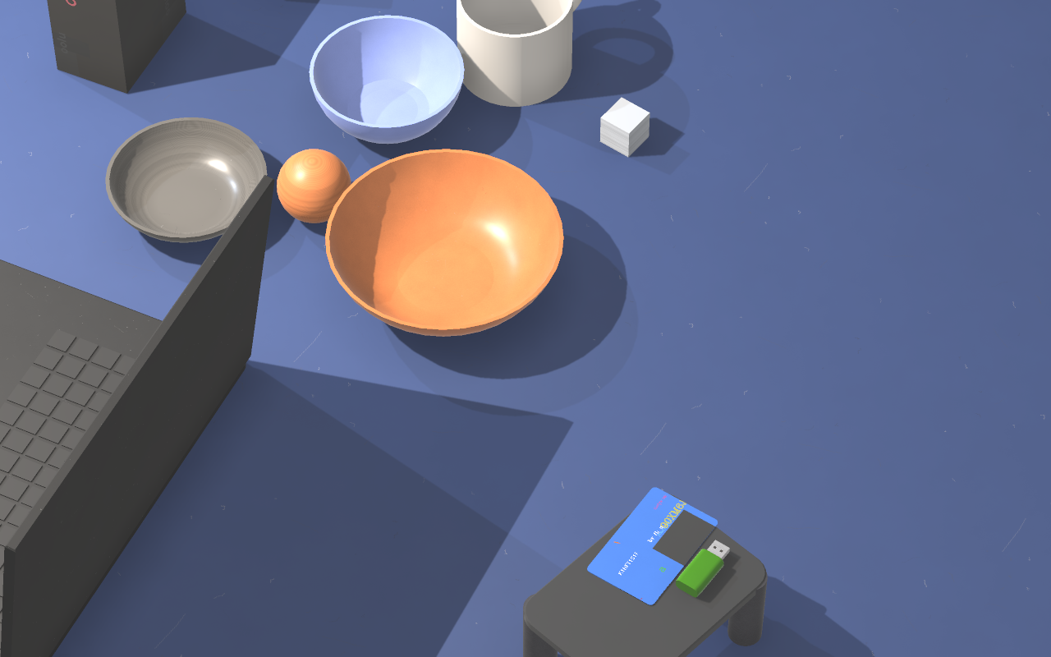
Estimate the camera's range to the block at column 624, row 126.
264 cm
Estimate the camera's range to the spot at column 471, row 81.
269 cm
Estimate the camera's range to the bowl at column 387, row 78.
270 cm
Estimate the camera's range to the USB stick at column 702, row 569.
231 cm
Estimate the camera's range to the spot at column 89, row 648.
236 cm
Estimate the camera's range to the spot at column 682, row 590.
231 cm
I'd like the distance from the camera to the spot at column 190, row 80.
271 cm
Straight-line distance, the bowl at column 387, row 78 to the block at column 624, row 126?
20 cm
